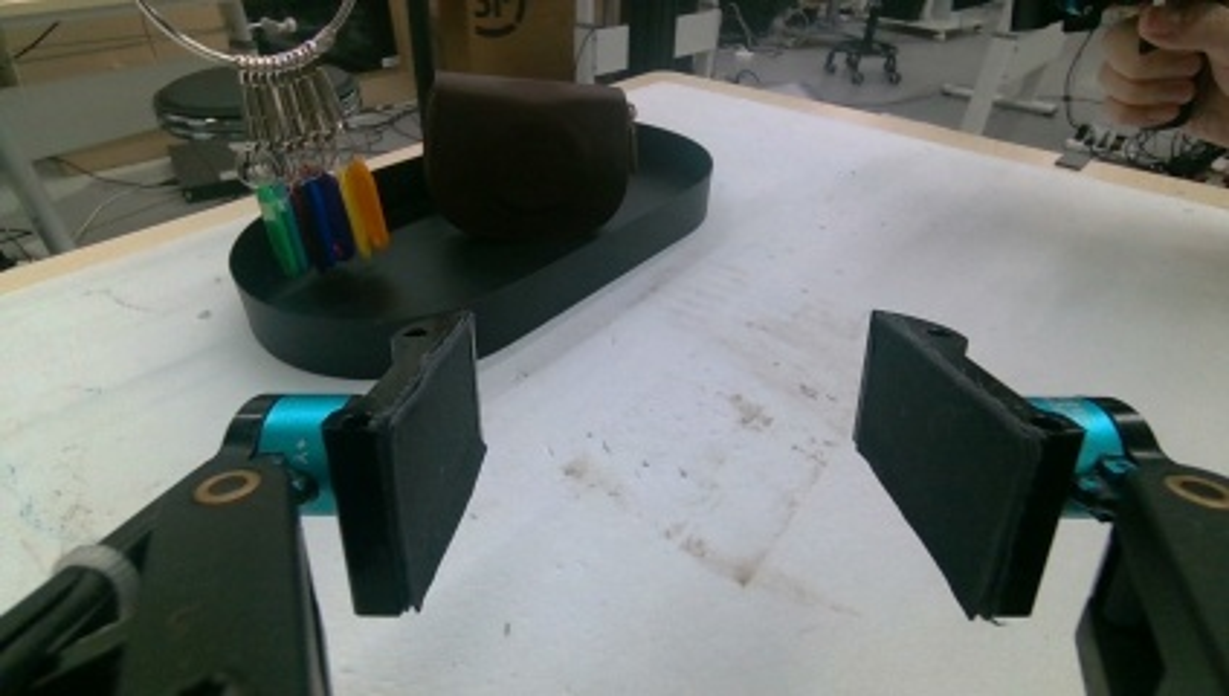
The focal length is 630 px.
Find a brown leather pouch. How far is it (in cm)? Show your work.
Position in the image: (526, 137)
Opposite edges: (425, 151), (630, 168)
Apparent size = √((630 - 425)² + (168 - 151)²) = 206 px
Real size ≈ 10.7 cm
Distance = focal length · real size / apparent size = 630 · 10.7 / 206 = 32.7 cm
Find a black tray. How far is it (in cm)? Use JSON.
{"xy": [526, 282], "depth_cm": 27.9}
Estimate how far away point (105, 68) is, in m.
1.43
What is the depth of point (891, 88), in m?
2.98
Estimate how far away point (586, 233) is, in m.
0.37
